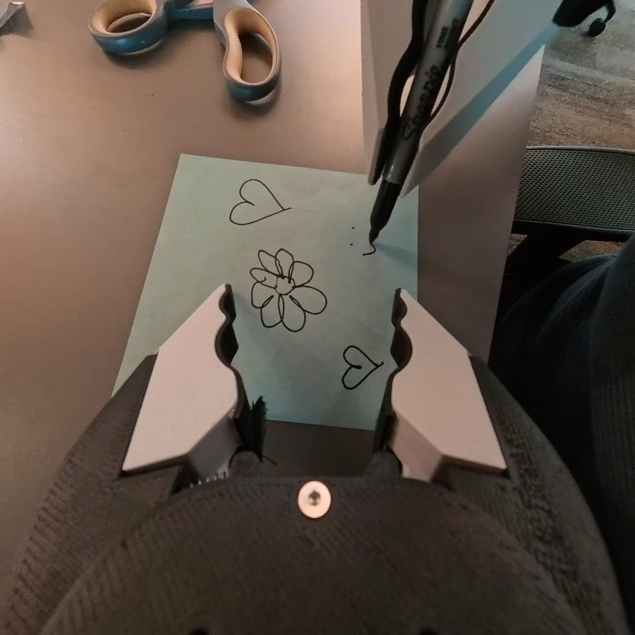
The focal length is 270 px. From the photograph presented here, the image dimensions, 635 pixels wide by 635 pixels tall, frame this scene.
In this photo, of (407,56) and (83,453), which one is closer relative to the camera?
(83,453)

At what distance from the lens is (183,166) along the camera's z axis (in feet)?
0.561

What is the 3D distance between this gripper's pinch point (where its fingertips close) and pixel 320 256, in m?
0.023

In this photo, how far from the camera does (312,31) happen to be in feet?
0.675

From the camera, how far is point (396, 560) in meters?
0.043

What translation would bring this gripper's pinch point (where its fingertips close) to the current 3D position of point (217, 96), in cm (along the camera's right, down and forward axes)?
(-7.0, -13.9, 3.4)

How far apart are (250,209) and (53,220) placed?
115 mm

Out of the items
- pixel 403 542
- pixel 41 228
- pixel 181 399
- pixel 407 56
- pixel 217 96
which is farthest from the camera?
pixel 217 96

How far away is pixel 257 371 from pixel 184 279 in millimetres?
68

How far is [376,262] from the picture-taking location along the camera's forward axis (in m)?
0.159

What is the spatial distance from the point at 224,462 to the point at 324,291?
103 mm

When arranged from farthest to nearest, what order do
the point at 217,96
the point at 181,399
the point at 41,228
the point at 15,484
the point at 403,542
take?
1. the point at 217,96
2. the point at 41,228
3. the point at 15,484
4. the point at 181,399
5. the point at 403,542

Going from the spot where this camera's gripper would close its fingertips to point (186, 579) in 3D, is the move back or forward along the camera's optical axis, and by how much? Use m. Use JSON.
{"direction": "back", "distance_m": 0.111}

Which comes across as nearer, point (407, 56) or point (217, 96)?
point (407, 56)

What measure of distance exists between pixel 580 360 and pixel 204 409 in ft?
0.773

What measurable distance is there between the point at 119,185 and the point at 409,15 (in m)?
0.173

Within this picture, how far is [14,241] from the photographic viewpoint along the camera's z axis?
0.153m

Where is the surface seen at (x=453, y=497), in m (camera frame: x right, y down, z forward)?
(0.026, 0.035, 0.051)

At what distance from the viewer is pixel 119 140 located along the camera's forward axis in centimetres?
17.4

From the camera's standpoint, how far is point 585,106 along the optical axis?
1324 millimetres

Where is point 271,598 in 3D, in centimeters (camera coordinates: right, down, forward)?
(-0.7, 4.1, 3.9)

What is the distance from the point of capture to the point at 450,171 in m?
0.177

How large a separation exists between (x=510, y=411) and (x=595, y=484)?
160 millimetres

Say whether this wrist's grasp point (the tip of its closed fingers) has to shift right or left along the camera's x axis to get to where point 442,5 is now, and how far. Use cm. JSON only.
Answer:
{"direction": "right", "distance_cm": 4.3}

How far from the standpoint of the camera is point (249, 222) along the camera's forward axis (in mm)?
163

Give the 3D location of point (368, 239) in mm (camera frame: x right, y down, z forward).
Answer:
(31, -47, 162)

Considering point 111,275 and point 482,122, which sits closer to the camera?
point 111,275
